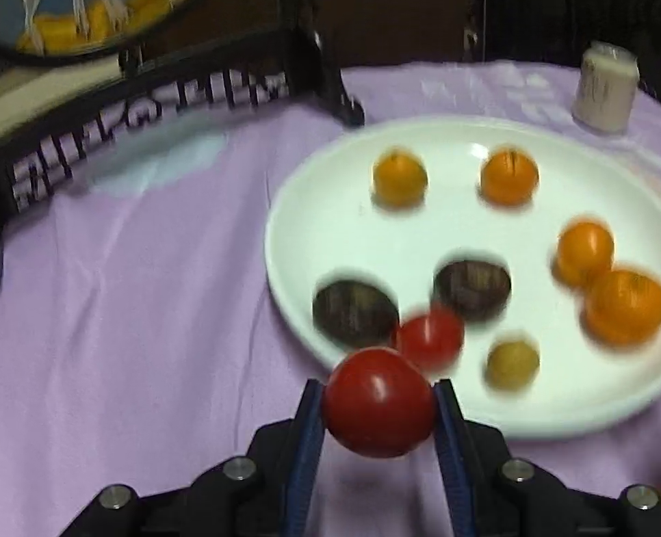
Verify: pixel [450, 421] has smaller depth from the camera than pixel [77, 458]. (yes/no)
Answer:
yes
Report the depth value at pixel [373, 82]. Tell me briefly.
Answer:
It's roughly 0.467 metres from the lens.
Could you estimate how far pixel [209, 455] is from the camera? Tell me briefly.
Answer:
0.170 metres from the camera.
Say the depth of pixel [107, 481]. Tell me briefly.
Answer:
0.162 metres or so.
Compute the depth of pixel [523, 359] in camera coordinates. Tell me briefly.
Answer:
It's about 0.161 metres away.
Pixel [77, 458] to pixel [523, 359], how far? Tell me briefly.
Answer:
About 0.220 metres, straight-line.
